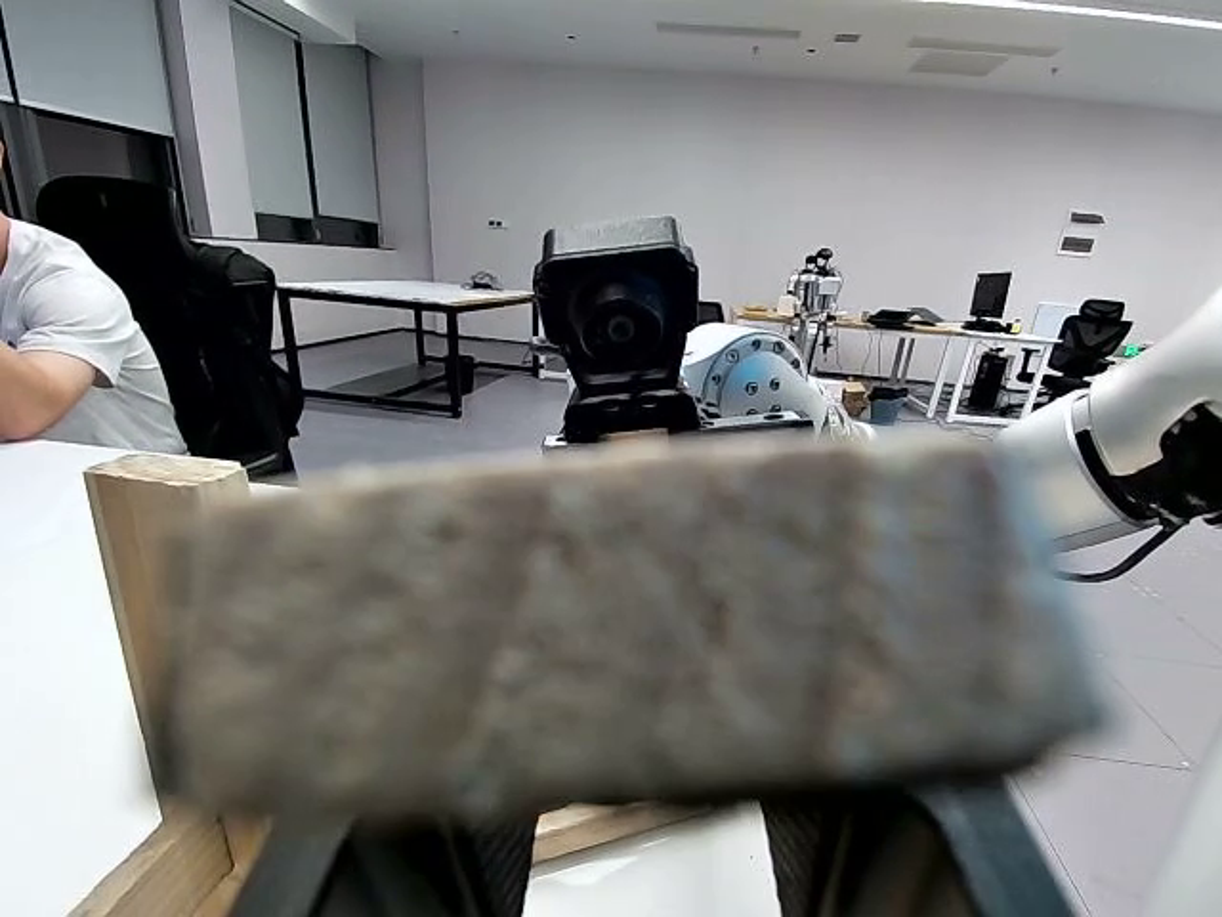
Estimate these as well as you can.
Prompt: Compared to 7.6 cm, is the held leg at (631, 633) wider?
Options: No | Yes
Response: No

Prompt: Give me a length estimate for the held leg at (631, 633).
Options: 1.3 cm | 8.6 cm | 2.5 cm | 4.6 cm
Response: 8.6 cm

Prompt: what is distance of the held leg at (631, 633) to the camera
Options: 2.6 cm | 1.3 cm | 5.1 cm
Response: 5.1 cm

